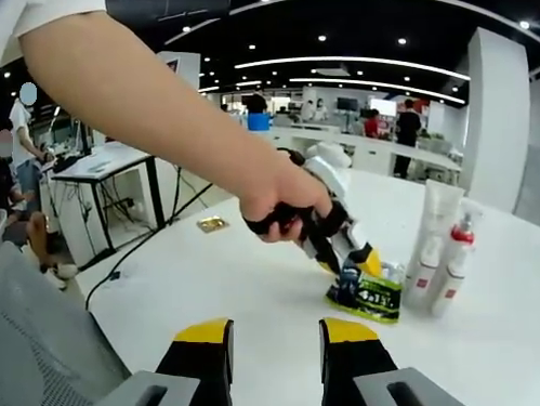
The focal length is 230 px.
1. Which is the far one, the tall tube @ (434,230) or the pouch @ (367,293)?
I think the pouch.
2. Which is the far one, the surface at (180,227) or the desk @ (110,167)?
I think the surface at (180,227).
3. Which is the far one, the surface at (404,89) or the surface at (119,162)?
I think the surface at (404,89).
